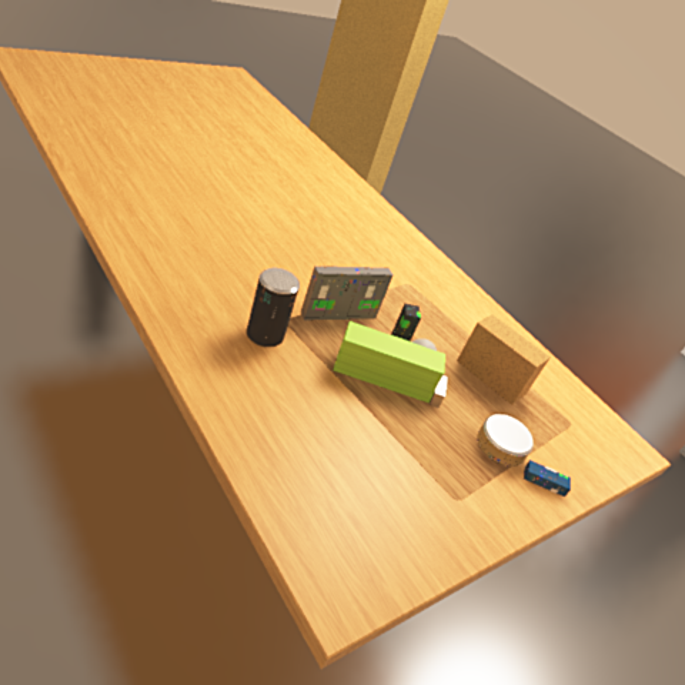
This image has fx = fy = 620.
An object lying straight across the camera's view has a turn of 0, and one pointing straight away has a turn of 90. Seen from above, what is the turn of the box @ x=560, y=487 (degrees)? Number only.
17
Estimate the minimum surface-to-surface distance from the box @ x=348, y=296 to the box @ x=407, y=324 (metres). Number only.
0.05
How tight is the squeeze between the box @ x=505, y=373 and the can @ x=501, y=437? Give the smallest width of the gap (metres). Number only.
0.07
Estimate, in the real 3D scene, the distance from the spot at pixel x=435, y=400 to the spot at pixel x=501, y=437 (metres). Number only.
0.12
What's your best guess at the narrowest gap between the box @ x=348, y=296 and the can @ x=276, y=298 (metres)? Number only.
0.06
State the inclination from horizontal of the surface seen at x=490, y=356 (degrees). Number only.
90
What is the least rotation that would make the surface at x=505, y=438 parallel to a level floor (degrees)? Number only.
1
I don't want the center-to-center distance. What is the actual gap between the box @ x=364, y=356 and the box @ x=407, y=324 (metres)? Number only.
0.06
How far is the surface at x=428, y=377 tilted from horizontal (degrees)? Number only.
89
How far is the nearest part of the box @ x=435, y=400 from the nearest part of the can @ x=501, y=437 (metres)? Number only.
0.07
